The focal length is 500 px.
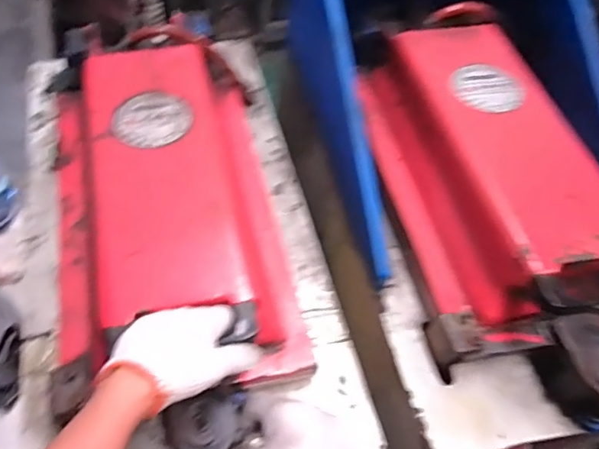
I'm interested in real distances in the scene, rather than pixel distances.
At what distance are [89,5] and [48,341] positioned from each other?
1.29 m

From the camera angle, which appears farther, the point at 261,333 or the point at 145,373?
the point at 261,333

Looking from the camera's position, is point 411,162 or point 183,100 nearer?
point 183,100

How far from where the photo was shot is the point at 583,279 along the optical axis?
62.4 centimetres

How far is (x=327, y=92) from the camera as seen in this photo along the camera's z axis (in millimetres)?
752

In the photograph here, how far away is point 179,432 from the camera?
0.48 meters

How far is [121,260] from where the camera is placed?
19.80 inches

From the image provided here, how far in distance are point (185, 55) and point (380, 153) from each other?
32.0cm

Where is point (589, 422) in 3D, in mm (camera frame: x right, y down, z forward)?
(327, 227, 615)

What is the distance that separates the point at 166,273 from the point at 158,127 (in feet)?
0.66

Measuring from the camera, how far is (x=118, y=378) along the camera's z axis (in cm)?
38.5

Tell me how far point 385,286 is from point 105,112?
0.43 metres

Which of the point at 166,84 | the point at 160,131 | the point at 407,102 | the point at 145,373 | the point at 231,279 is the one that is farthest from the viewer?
the point at 407,102

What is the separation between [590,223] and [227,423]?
457mm

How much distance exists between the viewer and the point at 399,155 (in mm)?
754

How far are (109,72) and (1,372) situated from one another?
454 millimetres

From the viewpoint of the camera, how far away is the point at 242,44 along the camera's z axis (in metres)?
0.93

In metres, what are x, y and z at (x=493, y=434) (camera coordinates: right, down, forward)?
(0.217, 0.240, 0.600)

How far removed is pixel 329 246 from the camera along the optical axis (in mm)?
819

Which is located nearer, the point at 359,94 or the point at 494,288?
the point at 494,288

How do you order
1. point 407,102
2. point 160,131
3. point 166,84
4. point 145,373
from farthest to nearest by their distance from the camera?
point 407,102 > point 166,84 > point 160,131 > point 145,373

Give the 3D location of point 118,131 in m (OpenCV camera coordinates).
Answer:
(-0.226, -0.115, 0.599)

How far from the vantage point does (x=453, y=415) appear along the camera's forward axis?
0.60 metres
